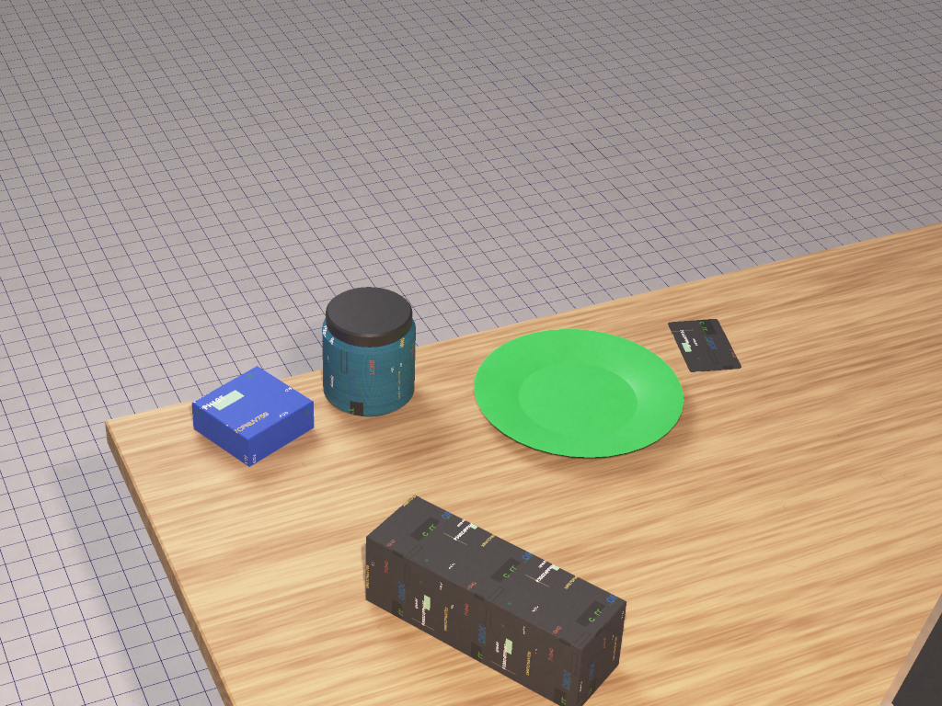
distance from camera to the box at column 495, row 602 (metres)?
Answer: 1.33 m
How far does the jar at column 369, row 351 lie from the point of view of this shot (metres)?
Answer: 1.58 m
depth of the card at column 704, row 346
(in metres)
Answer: 1.74 m
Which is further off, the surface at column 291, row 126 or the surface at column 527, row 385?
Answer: The surface at column 291, row 126
